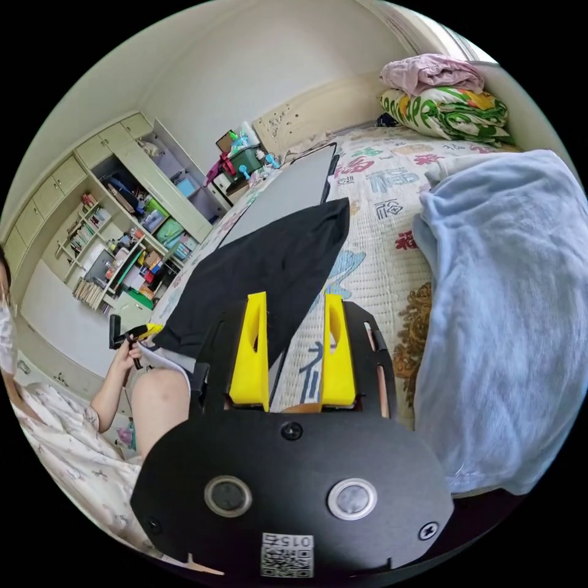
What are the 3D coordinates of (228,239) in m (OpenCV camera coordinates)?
(-0.489, -0.459, 1.253)

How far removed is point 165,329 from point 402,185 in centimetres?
159.1

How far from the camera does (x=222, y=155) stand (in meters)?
3.244

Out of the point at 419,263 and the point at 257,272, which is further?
the point at 257,272

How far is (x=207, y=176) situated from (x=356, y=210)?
481.8 cm

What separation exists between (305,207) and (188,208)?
5203 millimetres

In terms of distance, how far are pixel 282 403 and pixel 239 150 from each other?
4.631 m

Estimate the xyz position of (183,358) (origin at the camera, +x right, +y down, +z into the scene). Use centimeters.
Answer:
(-50.0, 28.0, 68.1)

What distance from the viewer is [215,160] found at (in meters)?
3.630

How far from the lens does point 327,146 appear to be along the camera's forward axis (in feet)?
6.709

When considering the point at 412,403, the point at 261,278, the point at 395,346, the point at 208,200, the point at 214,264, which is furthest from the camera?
the point at 208,200

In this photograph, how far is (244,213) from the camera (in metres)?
1.515

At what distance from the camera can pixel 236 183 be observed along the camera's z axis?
143.14 inches

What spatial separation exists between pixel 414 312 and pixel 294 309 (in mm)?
329

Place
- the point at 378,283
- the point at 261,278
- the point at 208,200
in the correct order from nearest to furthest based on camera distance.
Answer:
the point at 378,283, the point at 261,278, the point at 208,200

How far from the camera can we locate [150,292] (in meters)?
3.858

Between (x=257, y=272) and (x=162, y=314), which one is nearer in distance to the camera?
(x=257, y=272)

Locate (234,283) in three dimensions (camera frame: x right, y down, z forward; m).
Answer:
(-0.269, -0.070, 0.786)

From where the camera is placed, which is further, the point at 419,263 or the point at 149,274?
the point at 149,274

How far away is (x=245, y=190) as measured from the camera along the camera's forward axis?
341.7 cm

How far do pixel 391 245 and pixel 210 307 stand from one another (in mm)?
805

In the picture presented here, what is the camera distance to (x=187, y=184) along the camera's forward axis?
4204mm

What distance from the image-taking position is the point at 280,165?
9.357ft
